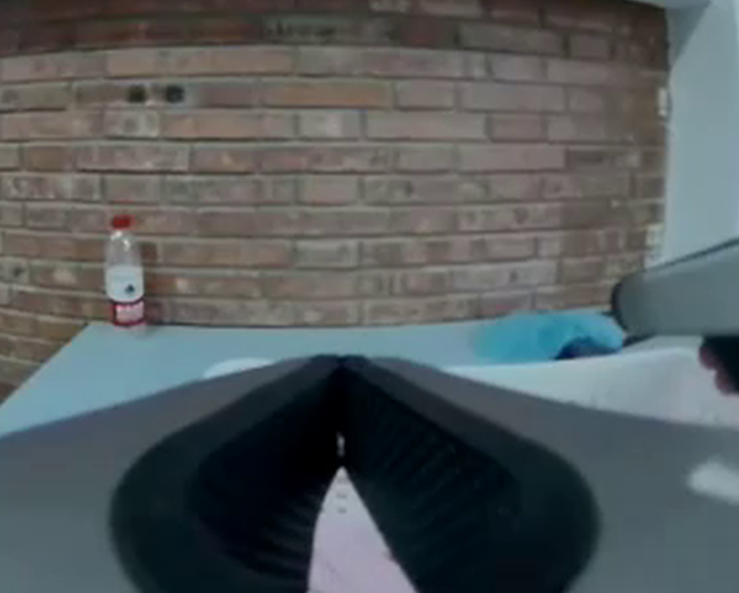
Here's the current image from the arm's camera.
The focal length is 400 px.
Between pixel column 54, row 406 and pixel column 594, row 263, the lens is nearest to pixel column 54, row 406.
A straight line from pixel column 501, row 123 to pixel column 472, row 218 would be 194 millimeters long.
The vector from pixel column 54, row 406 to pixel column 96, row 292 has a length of 282 millimeters.
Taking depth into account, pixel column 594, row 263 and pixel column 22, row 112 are 1234 millimeters apart.
